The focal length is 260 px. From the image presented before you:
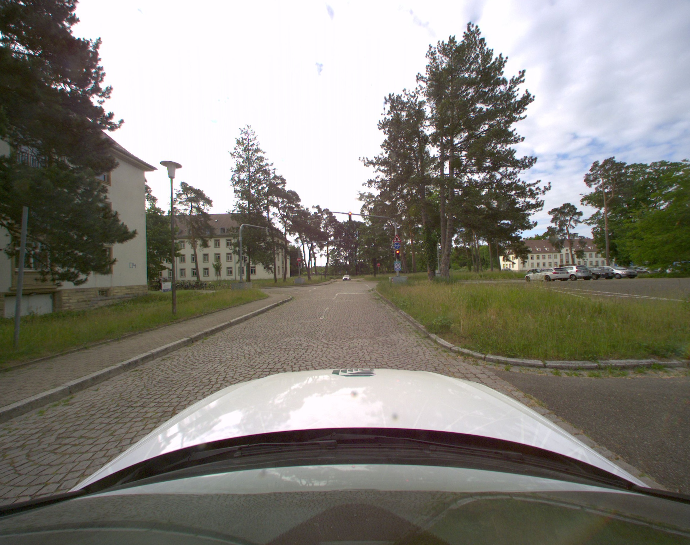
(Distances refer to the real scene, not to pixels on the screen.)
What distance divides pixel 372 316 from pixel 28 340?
8.43m

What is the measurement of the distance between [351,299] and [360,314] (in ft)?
18.3

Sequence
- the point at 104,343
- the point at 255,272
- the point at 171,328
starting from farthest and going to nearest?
the point at 255,272
the point at 171,328
the point at 104,343

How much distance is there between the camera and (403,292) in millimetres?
11608

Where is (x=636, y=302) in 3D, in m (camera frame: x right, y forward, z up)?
(6.59, 5.95, -0.71)

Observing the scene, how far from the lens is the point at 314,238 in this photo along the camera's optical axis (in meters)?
45.0

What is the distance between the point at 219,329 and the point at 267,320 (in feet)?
5.74

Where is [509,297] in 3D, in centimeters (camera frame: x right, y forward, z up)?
(499, 805, -81)

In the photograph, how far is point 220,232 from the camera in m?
64.9

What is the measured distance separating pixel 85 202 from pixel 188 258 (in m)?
63.0

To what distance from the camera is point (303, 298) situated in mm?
18079

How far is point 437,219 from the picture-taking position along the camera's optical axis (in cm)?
2701

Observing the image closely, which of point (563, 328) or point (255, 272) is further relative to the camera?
point (255, 272)

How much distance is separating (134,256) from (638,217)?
151 ft

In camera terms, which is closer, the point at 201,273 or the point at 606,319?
the point at 606,319

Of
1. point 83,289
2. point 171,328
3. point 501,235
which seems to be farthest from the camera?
point 501,235

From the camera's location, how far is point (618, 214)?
66.8 metres

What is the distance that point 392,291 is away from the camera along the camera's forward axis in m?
15.5

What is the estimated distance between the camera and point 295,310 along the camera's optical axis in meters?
11.3

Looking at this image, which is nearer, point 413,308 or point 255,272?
point 413,308

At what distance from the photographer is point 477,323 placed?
5750 mm

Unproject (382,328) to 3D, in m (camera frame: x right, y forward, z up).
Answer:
(0.92, 7.32, -1.61)

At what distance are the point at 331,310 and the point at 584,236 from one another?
3895 inches
